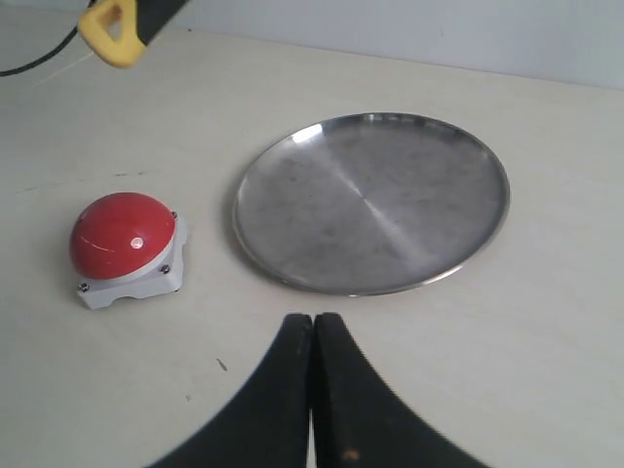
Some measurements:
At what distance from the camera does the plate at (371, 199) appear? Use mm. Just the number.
458
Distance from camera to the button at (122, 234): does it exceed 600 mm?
no
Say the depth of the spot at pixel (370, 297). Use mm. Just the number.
382
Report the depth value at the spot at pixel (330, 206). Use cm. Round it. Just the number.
46
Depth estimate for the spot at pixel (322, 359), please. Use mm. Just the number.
94
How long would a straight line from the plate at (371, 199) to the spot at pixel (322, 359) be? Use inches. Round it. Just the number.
15
